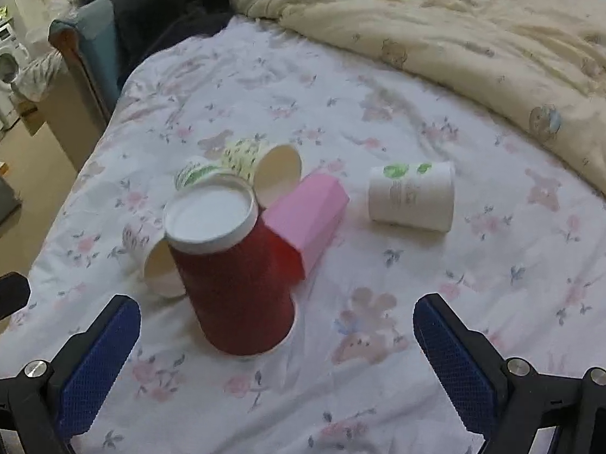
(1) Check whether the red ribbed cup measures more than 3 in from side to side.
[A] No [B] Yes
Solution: [A]
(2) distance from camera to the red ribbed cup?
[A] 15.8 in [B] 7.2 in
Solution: [B]
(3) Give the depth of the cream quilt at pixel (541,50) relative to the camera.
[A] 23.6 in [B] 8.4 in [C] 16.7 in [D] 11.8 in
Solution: [C]
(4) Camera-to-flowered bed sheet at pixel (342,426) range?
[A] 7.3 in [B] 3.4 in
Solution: [A]
